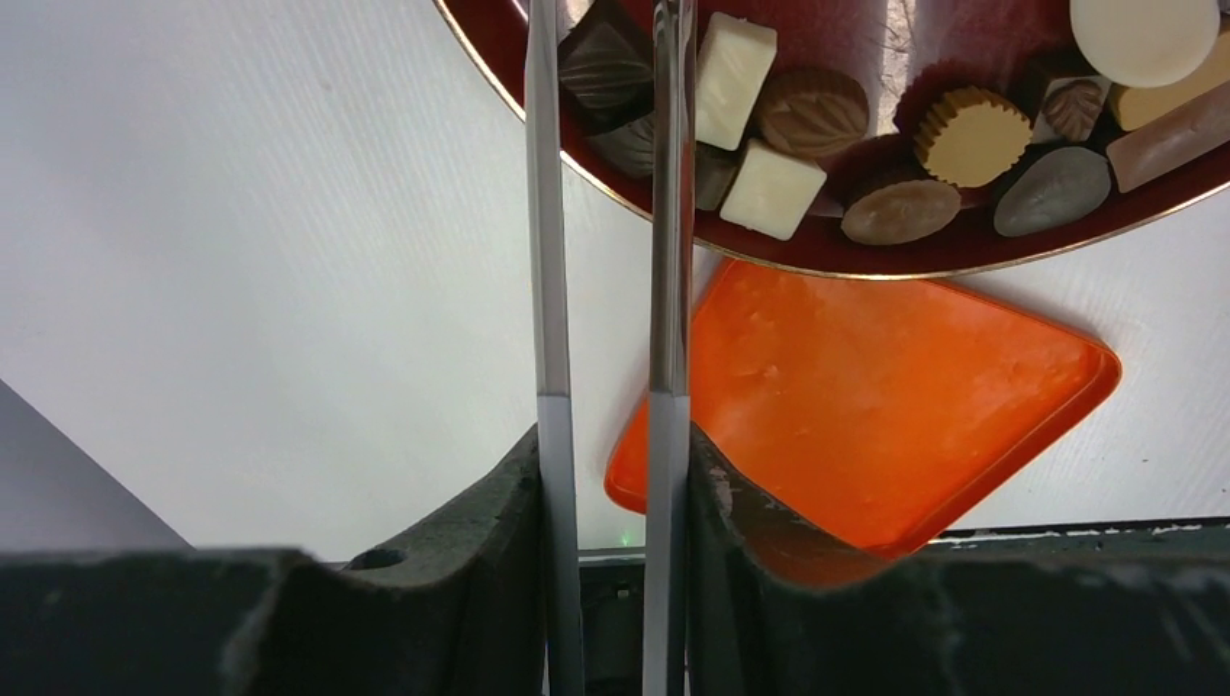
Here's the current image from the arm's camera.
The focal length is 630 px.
Which way should the camera pan to push the orange lid at column 885, row 392 out of the frame as quickly as possible: right or left? Format: JSON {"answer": "left"}
In a horizontally flipped copy of this photo, is the chocolate at column 1052, row 189 to the left or right of the white square at column 779, row 181? Format: JSON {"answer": "left"}
Pushing the chocolate at column 1052, row 189 away from the white square at column 779, row 181: left or right, camera view? Format: JSON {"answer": "right"}
If this photo were rotated a quarter turn clockwise, which part would the dark red plate at column 920, row 47 end up in, top or bottom? Format: JSON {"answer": "bottom"}
If rows were numbered upward starting from the bottom edge, which of the orange lid at column 885, row 392 or the white square at column 779, row 181 would be in a lower-numbered row? Format: JSON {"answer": "the orange lid"}
